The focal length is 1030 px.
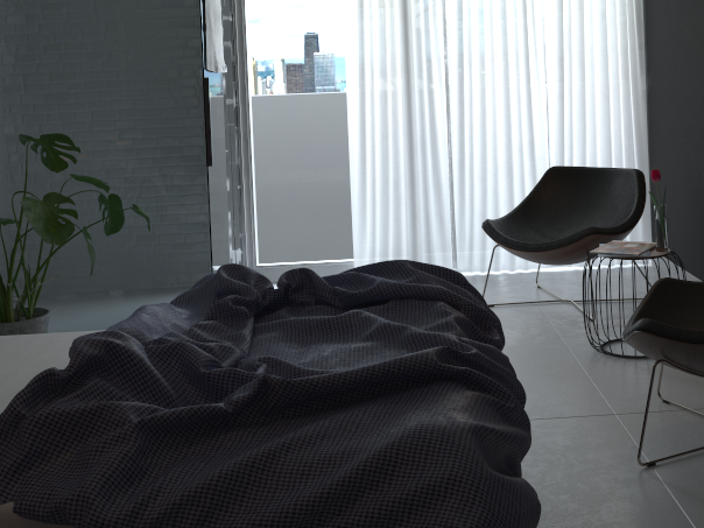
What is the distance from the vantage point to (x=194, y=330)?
3002 millimetres

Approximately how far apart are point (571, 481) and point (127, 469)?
60.2 inches

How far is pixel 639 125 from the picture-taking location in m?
6.17

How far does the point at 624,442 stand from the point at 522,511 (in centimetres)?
145

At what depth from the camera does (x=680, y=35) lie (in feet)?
17.6

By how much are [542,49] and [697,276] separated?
168 cm

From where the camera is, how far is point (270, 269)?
6454 mm

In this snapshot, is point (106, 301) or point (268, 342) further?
point (106, 301)

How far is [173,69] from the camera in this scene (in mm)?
5064

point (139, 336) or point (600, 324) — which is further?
point (600, 324)

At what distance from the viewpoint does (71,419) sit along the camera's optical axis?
2260 mm

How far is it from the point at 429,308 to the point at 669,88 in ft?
10.7

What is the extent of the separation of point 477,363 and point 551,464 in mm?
909

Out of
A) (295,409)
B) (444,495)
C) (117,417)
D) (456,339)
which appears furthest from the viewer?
(456,339)

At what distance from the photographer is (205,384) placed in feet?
8.34

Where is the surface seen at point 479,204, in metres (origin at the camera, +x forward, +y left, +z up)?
(6.30, -0.78, 0.36)

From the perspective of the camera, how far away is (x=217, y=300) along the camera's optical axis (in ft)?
10.7

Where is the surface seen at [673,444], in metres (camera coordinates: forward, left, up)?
(3.43, -1.05, -0.59)

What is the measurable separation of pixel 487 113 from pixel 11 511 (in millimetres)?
4499

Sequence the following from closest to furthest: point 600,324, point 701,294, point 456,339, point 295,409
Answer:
point 295,409, point 456,339, point 701,294, point 600,324

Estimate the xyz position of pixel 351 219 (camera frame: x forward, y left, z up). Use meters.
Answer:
(6.45, 0.00, 0.28)

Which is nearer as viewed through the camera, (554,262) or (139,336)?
(139,336)

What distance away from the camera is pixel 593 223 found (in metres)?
5.55
